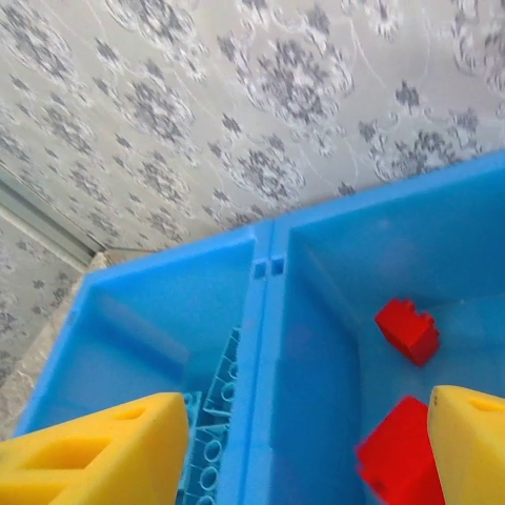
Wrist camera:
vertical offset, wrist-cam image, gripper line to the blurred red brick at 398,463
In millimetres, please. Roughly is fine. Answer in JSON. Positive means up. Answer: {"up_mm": -99}
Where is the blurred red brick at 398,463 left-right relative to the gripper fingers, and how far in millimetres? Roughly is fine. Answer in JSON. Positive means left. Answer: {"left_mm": -44}
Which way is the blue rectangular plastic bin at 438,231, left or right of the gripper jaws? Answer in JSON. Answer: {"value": "right"}
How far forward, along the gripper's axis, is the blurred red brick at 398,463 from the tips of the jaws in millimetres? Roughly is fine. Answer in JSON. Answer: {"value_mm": 62}
